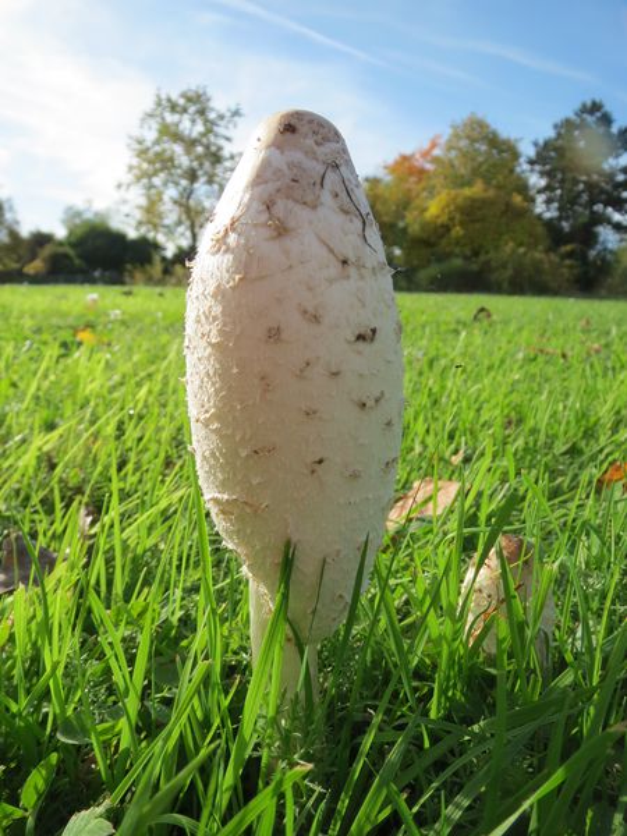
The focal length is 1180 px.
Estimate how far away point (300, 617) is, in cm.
38.3
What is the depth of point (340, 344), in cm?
35.0
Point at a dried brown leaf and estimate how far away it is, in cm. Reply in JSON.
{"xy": [422, 502], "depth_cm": 52.2}
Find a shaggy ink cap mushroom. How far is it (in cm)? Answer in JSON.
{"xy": [294, 374], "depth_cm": 34.8}
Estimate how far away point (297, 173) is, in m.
0.355
